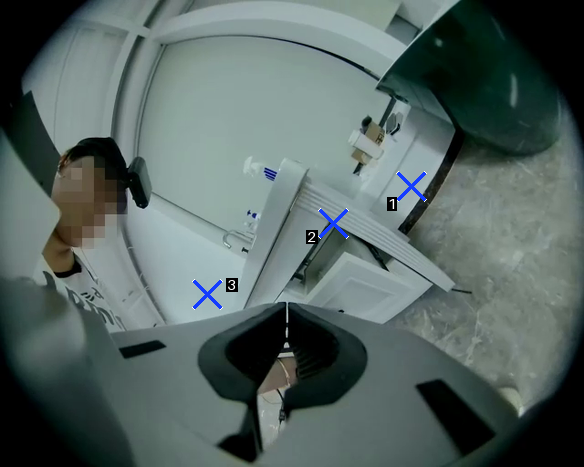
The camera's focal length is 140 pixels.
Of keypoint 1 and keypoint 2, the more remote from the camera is keypoint 1.
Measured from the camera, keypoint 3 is 54.0 inches away.
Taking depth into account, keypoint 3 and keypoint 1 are 78.7 inches apart.
